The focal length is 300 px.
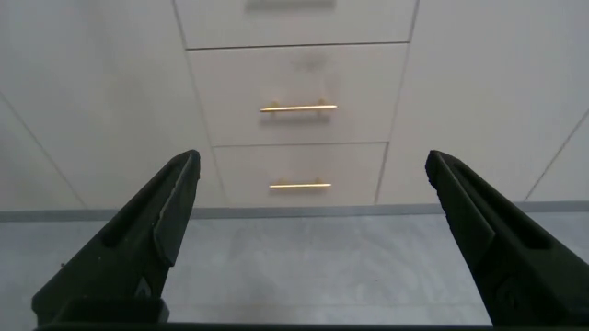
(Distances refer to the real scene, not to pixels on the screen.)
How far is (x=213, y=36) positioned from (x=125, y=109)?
258mm

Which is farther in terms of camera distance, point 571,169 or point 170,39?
point 571,169

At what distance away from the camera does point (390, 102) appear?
618mm

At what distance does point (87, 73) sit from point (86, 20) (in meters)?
0.11

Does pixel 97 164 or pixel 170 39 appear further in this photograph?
pixel 97 164

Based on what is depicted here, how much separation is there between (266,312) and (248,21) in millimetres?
604

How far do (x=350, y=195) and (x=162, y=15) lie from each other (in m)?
0.60

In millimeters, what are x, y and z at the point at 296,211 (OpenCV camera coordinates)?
(11, 133, 863)

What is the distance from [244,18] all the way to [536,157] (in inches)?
29.73

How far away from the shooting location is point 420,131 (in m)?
0.67

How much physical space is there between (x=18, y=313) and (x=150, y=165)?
46.9cm

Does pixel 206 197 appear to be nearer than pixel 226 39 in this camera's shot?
No

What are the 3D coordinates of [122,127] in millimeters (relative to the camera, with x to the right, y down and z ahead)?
(-374, -85, 656)

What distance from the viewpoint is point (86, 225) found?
0.88 metres

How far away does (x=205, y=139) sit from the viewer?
2.227 feet

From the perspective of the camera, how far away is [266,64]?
56.1 cm

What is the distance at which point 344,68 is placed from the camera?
56.6cm

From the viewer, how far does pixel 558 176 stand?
78.3 cm

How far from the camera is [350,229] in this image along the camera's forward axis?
0.81 m

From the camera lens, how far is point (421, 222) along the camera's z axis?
2.668ft

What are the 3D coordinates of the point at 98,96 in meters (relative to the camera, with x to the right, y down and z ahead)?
(-0.392, -0.141, 0.602)
